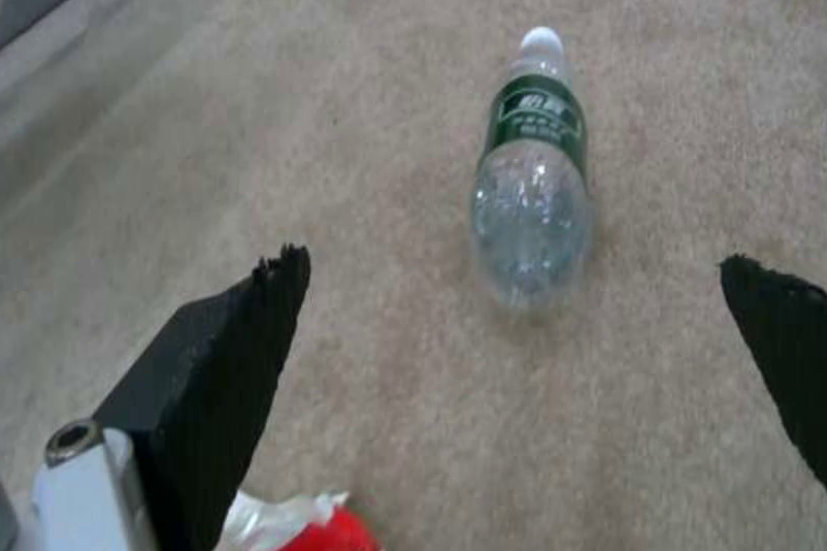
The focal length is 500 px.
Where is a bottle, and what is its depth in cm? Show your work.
Location: (532, 185)
Opposite edges: (476, 168), (587, 168)
Size in the image = 587 - 476 = 111 px
Real size ≈ 5.2 cm
Distance = focal length · real size / size in the image = 500 · 5.2 / 111 = 23.4 cm
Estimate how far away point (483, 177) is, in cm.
22.8
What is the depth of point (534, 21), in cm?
42.2
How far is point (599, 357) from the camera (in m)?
0.242
